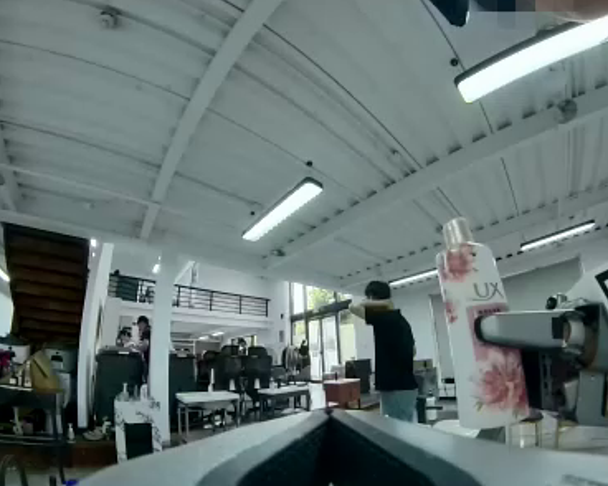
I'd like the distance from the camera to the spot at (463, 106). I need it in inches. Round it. About 65 inches.
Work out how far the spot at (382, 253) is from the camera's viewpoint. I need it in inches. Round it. About 162 inches.
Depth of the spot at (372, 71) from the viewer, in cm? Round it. About 150 centimeters.
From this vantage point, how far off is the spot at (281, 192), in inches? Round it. About 105 inches.
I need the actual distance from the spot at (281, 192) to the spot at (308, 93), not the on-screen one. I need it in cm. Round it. About 116 centimeters.
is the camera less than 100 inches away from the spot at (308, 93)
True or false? True.
